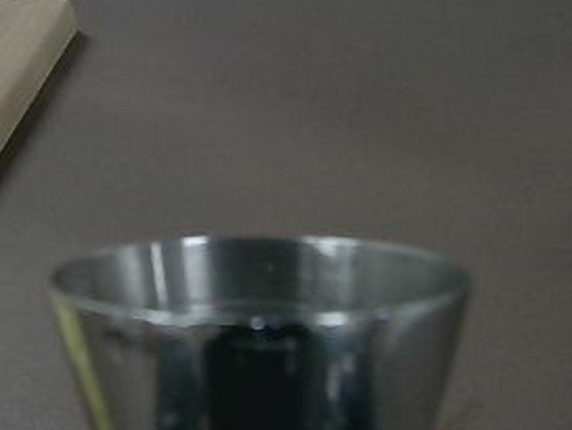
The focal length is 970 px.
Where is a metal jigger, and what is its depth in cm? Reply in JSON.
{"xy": [262, 378], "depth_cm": 9.0}
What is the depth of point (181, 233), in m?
0.338
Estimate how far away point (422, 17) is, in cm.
40.2
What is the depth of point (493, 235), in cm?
32.1
